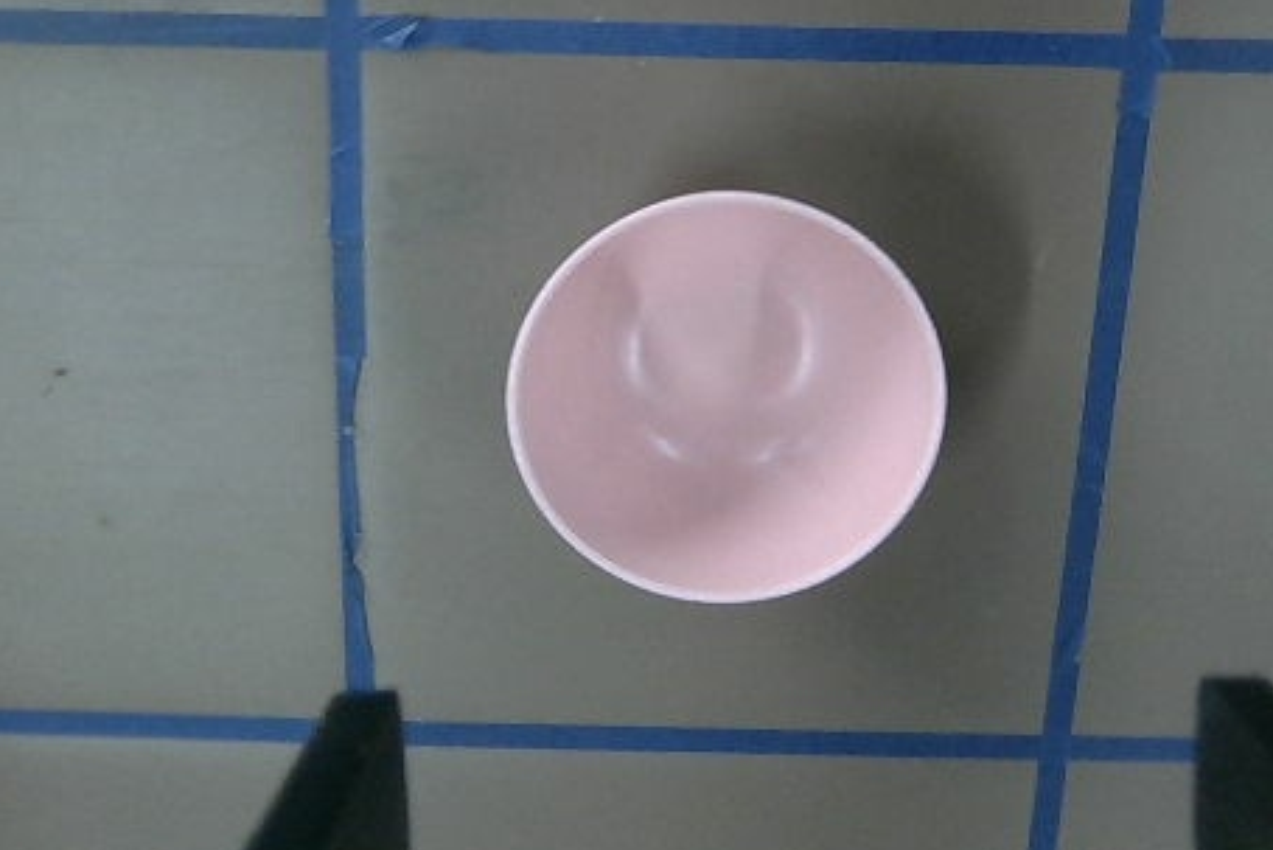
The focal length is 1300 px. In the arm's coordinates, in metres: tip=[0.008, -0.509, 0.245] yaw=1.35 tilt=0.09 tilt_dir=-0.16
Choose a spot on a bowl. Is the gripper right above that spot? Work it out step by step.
Bowl: pixel (730, 368)
Spot straight below the gripper: (735, 282)
Offset right in the picture ≈ -0.002 m
Offset up in the picture ≈ -0.028 m
Picture right, in the arm's axes = (cos(yaw), sin(yaw)) = (cos(1.35), sin(1.35)) = (0.219, 0.976)
Picture up, in the arm's axes = (-sin(yaw), cos(yaw)) = (-0.976, 0.219)
Move = offset right × picture right + offset up × picture up = -0.002 × (0.219, 0.976) + (-0.028) × (-0.976, 0.219) = (0.027, -0.008) m
New position = tip + move = (0.008, -0.509) + (0.027, -0.008) = (0.035, -0.517) m
Length of the move = √(0.027² + (-0.008)²) = 0.028 m
Lined up (within 0.02 m)? 0.028 ≥ 0.02, so no
